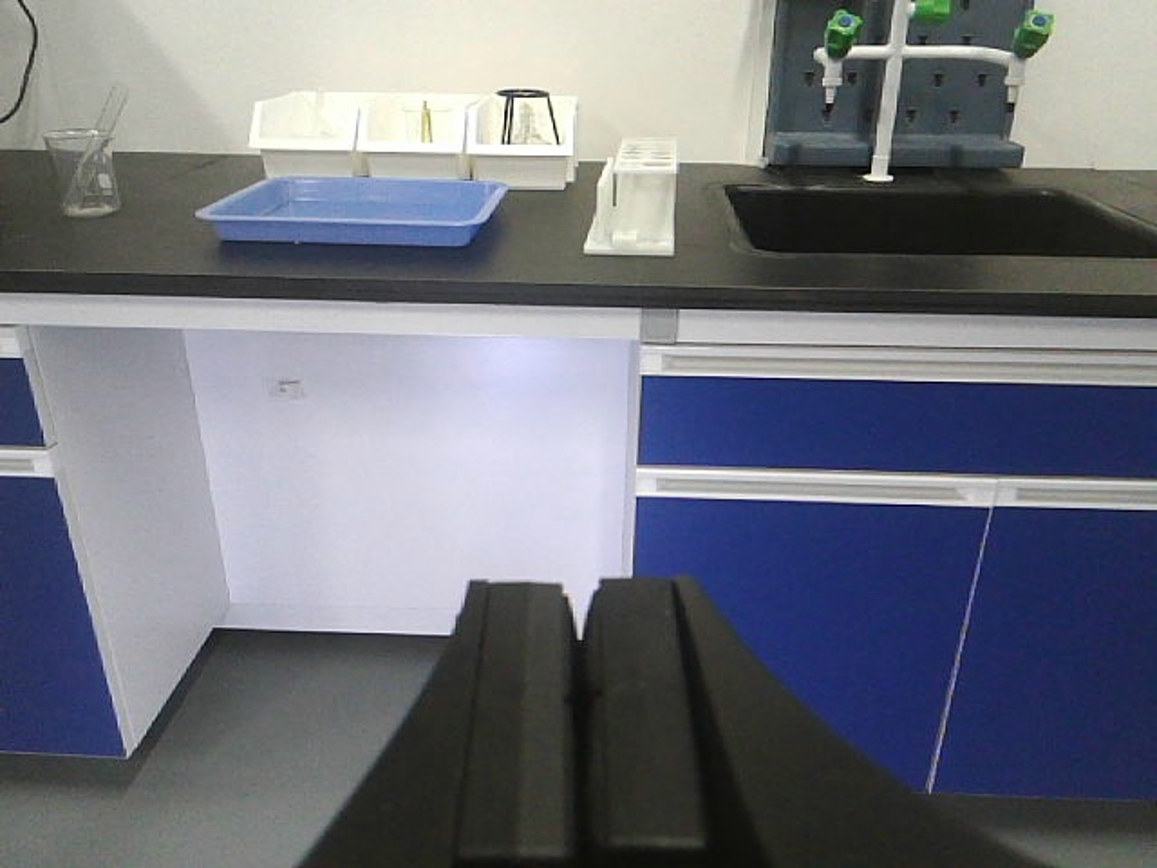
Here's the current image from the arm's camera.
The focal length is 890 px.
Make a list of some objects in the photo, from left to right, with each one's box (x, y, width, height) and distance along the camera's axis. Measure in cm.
blue cabinet: [0, 477, 123, 279], 118.7 cm
glass beaker: [43, 128, 78, 89], 110.0 cm
blue plastic tray: [195, 175, 311, 71], 118.4 cm
white plastic bin: [249, 90, 123, 87], 144.1 cm
white plastic bin: [356, 94, 123, 85], 144.5 cm
white plastic bin: [466, 94, 111, 96], 129.6 cm
blue cabinet: [635, 497, 350, 291], 104.2 cm
black sink: [725, 184, 432, 75], 136.5 cm
dark grey pegboard: [765, 0, 269, 168], 148.0 cm
white lab faucet: [814, 0, 240, 183], 115.7 cm
blue cabinet: [936, 508, 221, 291], 107.6 cm

